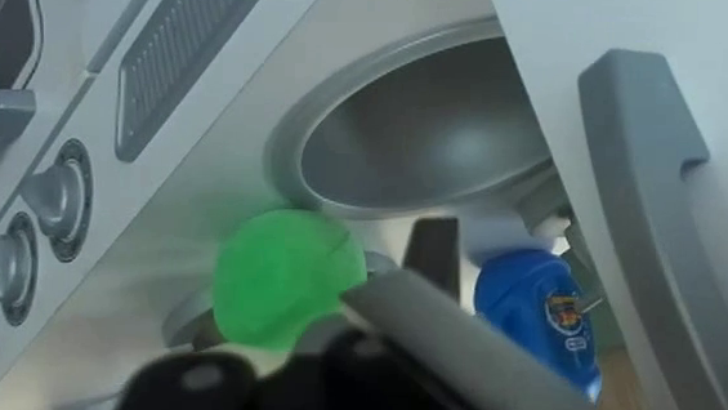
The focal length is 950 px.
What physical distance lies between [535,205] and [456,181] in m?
0.051

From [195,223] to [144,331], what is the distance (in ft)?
0.412

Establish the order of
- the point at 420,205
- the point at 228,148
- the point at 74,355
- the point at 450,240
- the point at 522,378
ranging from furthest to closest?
the point at 74,355 → the point at 420,205 → the point at 228,148 → the point at 450,240 → the point at 522,378

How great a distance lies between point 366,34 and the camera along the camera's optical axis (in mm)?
336

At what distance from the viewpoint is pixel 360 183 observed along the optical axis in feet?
1.464

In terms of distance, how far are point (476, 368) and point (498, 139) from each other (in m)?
0.356

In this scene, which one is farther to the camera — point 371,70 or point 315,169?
point 315,169

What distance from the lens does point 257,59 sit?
0.352 metres

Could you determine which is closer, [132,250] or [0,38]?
[132,250]

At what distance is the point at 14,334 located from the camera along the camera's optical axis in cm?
56.5

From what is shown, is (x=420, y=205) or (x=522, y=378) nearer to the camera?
(x=522, y=378)

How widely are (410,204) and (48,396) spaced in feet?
0.920

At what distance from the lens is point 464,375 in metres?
0.099

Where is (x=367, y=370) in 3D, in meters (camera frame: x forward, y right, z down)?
(0.109, 0.001, 0.018)

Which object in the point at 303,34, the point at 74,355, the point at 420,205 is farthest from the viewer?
the point at 74,355

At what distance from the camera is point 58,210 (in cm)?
51.3

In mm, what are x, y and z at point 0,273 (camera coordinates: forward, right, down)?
(580, -198, 36)

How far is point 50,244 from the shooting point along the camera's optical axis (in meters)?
0.520

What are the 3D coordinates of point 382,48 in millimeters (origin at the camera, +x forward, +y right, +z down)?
(344, 7, -57)

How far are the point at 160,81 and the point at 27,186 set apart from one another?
0.512ft

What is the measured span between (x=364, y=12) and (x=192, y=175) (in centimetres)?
12.3

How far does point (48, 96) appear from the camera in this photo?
1.735ft

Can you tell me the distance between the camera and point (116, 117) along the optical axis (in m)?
0.456
